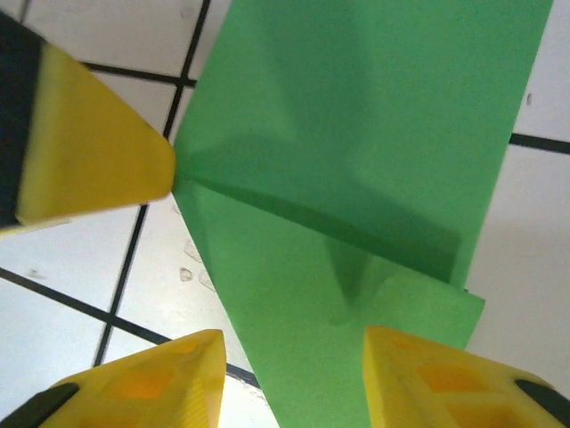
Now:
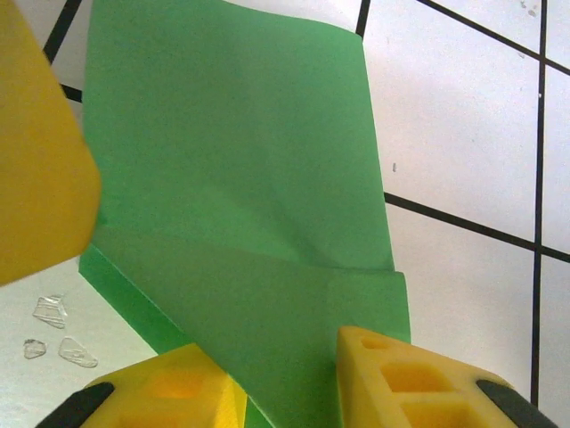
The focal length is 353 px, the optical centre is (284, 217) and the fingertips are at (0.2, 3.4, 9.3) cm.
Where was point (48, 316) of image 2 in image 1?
[193, 253]
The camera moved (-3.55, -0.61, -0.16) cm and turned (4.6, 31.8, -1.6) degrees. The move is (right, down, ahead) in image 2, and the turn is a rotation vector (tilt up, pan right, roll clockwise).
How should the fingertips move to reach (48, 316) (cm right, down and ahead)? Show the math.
In image 1: (193, 253)
Lens distortion: small
With the camera's turn undone = (193, 253) rotated by (-4.6, -31.8, 1.6) degrees = (-91, 296)
Disparity in x = -91 - 48 = -139 px
Pixels from centre = -91 - 284 = -375 px
Depth = (focal length · move right - pixels from centre · move ahead) / disparity = (353 · (-3.55) - (-375) · (-0.16)) / (-139) = (-1253.15 - 60) / (-139) = -1313.15 / (-139) = 9.4 cm
Right of the camera = (x - centre x) · depth / focal length = (48 - 284) · 9.4 / 353 = -6.3 cm
Down from the camera = (y - centre y) · depth / focal length = (316 - 217) · 9.4 / 353 = 2.6 cm
From the fingertips = (right, down, depth) - fingertips = (-6.3, 2.6, 9.4) - (0.2, 3.4, 9.3) = (-6.5, -0.8, 0.1) cm
If I closed now, would that point be between the fingertips? no
